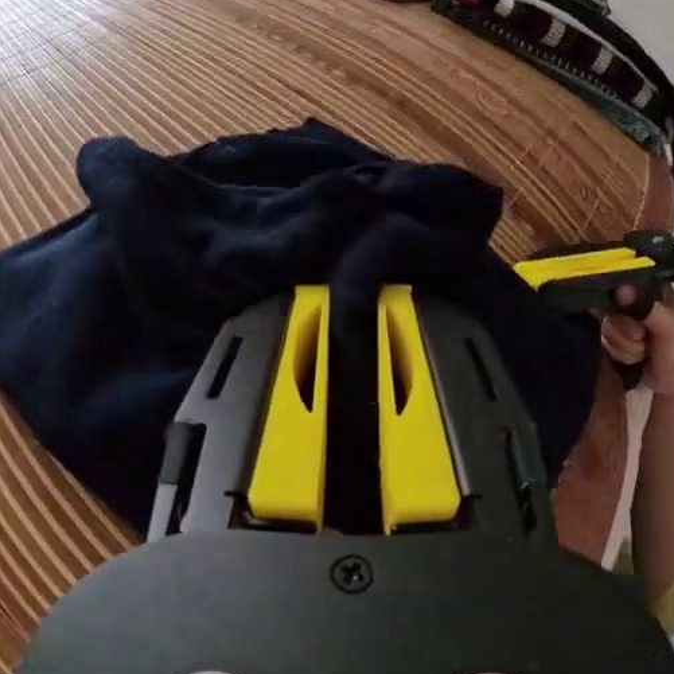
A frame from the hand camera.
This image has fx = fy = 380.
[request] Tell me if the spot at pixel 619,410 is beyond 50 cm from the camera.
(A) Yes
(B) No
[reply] (B)
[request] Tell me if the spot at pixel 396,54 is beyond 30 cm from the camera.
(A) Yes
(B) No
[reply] (A)
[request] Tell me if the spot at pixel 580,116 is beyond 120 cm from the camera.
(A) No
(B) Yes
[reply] (A)
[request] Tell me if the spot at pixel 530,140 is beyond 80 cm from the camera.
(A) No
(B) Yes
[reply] (A)
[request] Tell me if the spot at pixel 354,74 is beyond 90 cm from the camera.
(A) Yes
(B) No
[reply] (B)
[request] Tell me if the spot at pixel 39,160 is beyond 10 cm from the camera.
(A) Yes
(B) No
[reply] (A)
